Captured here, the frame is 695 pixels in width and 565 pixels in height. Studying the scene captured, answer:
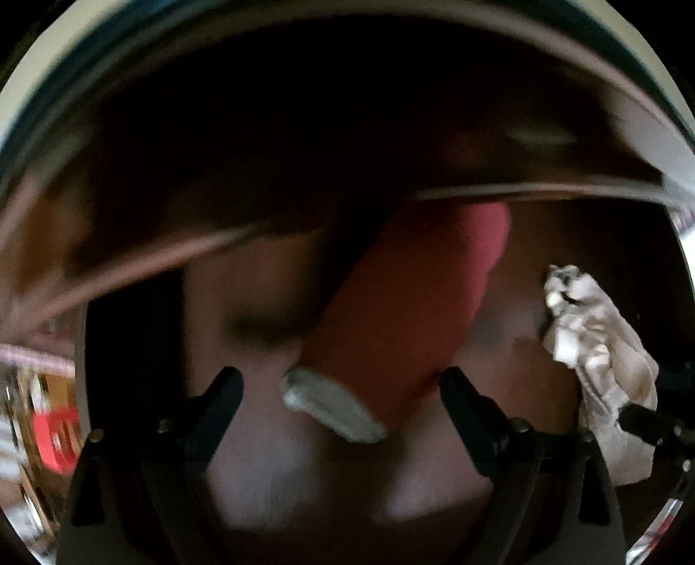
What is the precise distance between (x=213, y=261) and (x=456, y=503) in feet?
0.784

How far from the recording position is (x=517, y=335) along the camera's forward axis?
0.475 ft

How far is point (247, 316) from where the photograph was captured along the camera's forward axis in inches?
6.61

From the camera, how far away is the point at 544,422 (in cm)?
12.6

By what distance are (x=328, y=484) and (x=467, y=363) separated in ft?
0.371

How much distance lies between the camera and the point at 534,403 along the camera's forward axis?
132 mm

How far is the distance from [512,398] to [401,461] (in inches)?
3.18

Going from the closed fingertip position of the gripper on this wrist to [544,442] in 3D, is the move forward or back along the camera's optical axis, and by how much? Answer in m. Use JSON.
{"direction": "back", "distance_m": 0.076}

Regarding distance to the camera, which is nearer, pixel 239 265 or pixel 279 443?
pixel 279 443

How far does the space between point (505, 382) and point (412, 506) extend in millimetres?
99

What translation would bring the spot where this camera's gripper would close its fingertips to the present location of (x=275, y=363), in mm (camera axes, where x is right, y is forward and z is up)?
(-40, 27, -6)

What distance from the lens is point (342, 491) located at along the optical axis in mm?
132

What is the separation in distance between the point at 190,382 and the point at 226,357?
0.101ft

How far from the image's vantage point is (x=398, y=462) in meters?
0.135

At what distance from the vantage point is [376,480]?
5.22 inches

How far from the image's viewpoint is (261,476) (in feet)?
0.452

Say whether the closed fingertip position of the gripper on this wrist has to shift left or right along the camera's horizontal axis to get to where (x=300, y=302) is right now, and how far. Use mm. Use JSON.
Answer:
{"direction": "left", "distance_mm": 25}

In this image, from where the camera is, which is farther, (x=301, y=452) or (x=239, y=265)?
(x=239, y=265)

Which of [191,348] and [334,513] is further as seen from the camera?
[191,348]

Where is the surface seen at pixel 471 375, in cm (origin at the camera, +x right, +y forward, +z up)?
(8.0, 14.3, -4.7)

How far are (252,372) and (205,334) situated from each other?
0.043 meters

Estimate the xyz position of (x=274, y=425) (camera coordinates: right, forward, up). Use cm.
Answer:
(-4.1, 14.7, -7.9)

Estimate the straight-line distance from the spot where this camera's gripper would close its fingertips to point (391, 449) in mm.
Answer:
63

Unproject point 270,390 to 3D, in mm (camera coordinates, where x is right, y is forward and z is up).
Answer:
(-43, 154, -58)

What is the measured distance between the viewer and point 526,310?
147 mm
